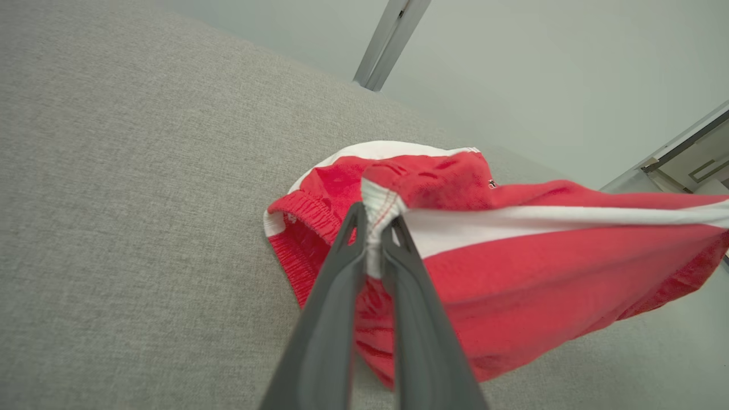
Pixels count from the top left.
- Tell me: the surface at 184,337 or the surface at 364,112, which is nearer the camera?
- The surface at 184,337, I think.
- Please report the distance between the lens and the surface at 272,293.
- Close to 0.160 meters.
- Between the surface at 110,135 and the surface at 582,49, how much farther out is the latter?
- The surface at 582,49 is farther by 0.472 meters.
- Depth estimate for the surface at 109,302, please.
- Approximately 0.126 meters.
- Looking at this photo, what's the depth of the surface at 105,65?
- Looks like 0.206 meters.
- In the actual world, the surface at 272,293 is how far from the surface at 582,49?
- About 0.857 meters.
